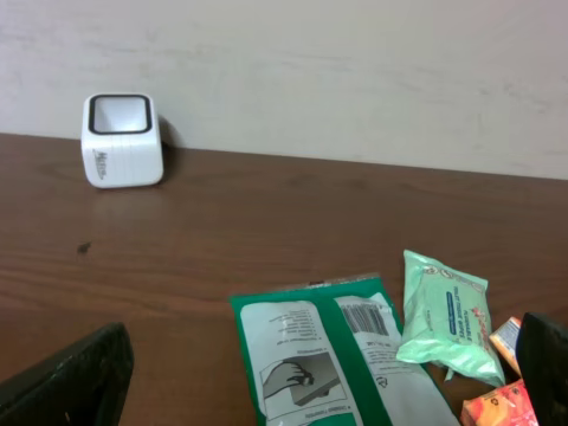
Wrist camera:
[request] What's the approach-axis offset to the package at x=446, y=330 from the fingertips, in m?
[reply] 0.145 m.
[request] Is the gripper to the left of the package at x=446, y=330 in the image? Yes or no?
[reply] Yes.
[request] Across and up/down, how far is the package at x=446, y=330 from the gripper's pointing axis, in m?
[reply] Right by 0.094 m / down by 0.123 m.
